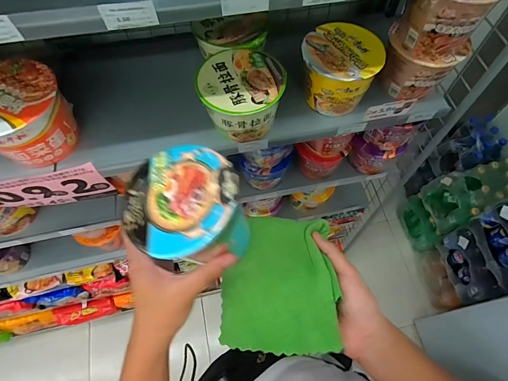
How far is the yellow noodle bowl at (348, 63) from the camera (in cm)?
58.2
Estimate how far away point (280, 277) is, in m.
0.367
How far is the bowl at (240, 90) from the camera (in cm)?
55.1
